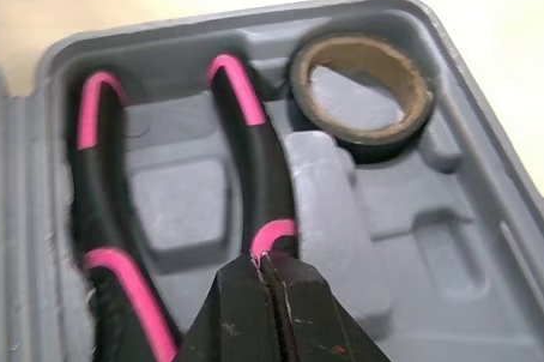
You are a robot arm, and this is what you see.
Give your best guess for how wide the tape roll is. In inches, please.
1.6 inches
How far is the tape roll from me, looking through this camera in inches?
5.3 inches
